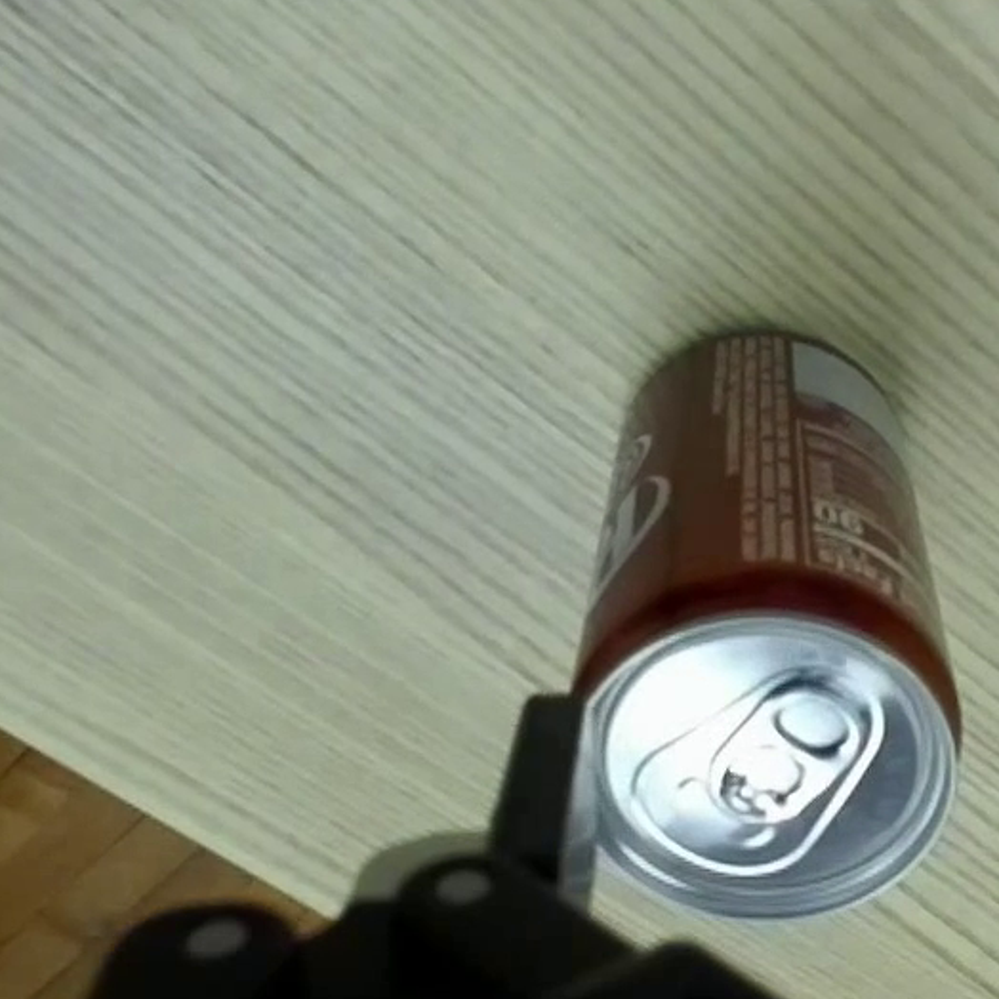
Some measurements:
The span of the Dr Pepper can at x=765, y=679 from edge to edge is 5 cm.
